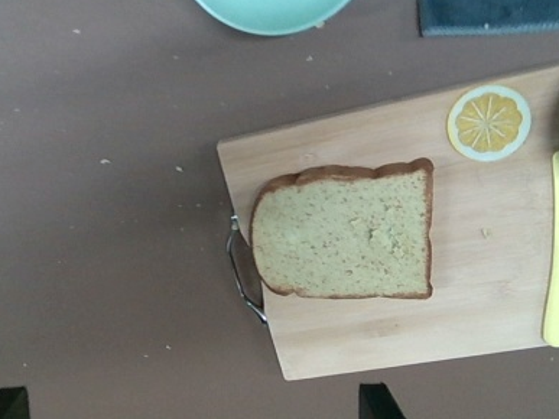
| end effector approach distance the lemon slice near column 491, row 119 (cm) | 25.4 |
| the bread near column 337, row 231 left-right offset from the jaws (cm; use signs: + is right) | 9.6 |
| forward distance from the gripper tips along the gripper's pointing direction to the bread near column 337, row 231 (cm) | 28.0 |
| the lemon slice near column 491, row 119 left/right of gripper | right |
